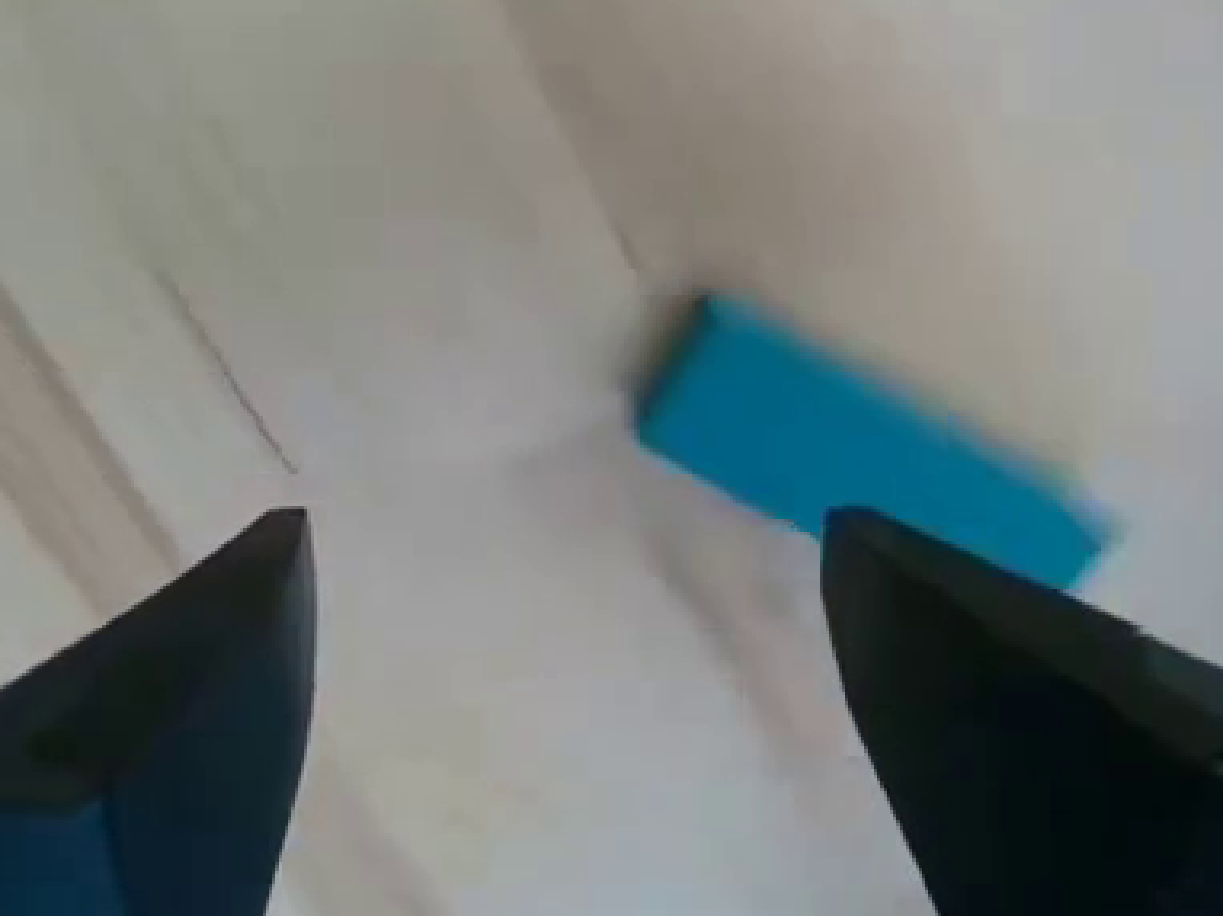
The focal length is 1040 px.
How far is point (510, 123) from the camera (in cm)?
15.0
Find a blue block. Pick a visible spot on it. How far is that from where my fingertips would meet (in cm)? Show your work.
Where the fingertips would meet: pixel (586, 560), depth ≈ 10.9 cm
Blue block: pixel (776, 421), depth ≈ 15.9 cm
Ahead = object depth - fingertip depth = 15.9 - 10.9 = 5.0 cm
Right of the fingertips ≈ 3.4 cm
Down from the fingertips ≈ -1.3 cm
Straight-line distance = √(ahead² + right² + down²) = √(5.0² + 3.4² + (-1.3)²) = 6.2 cm
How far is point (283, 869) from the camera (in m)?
0.22
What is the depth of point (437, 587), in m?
0.18
